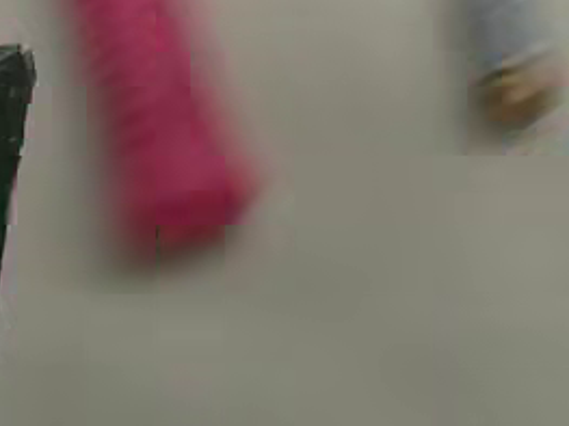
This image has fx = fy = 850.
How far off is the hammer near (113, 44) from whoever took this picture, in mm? About 164 mm.
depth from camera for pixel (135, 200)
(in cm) About 14.6 cm.
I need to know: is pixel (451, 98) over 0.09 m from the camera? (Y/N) Y.
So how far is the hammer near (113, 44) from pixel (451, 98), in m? The distance is about 0.066 m.
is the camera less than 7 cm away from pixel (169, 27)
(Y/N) N.
